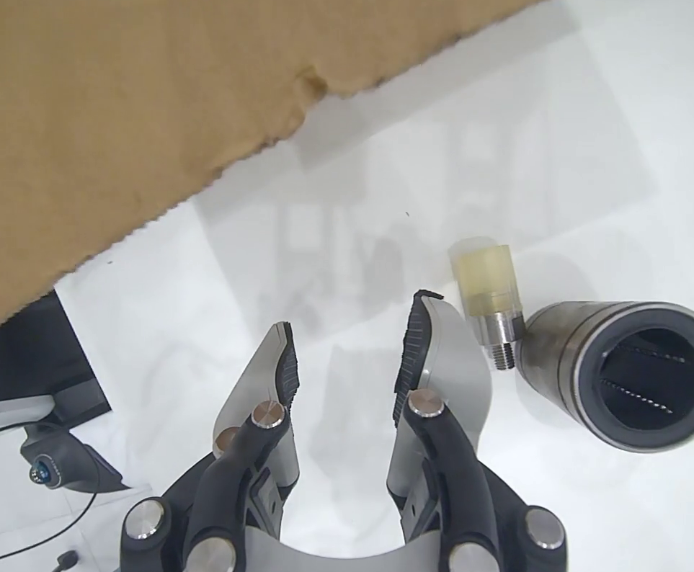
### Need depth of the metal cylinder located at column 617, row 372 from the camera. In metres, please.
Roughly 0.157 metres.

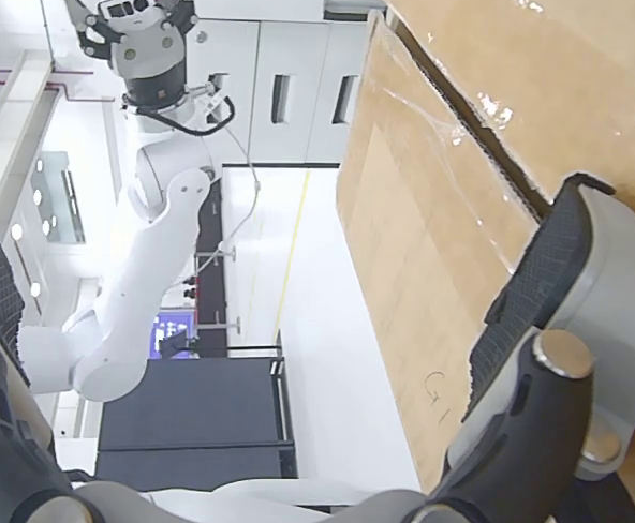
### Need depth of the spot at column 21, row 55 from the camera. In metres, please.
Roughly 5.652 metres.

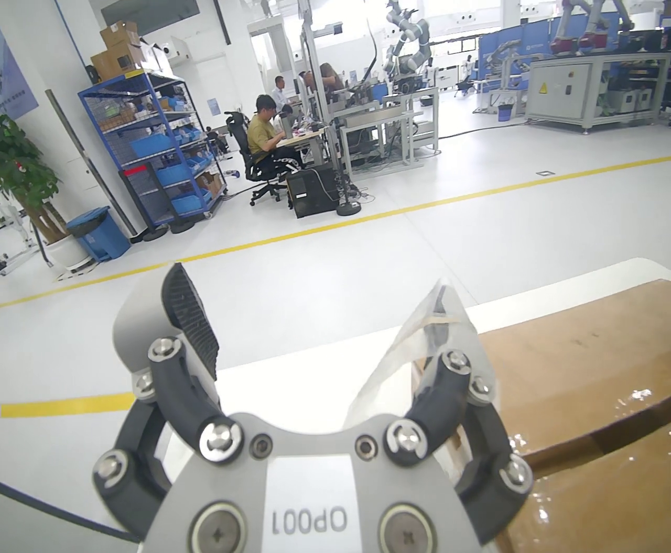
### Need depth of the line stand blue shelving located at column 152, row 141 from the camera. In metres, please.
Roughly 2.731 metres.

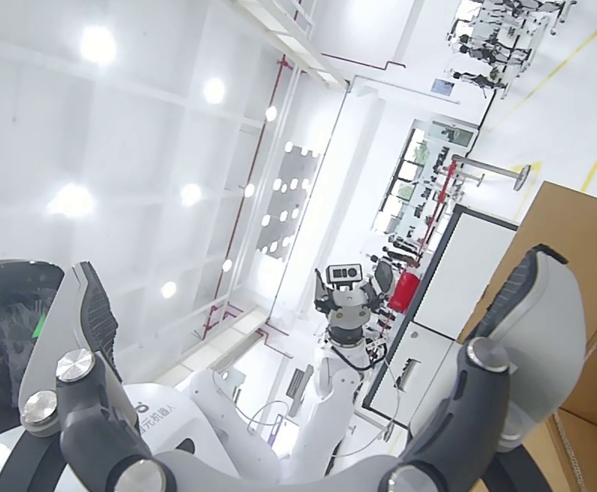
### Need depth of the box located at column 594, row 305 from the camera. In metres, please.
Roughly 0.390 metres.

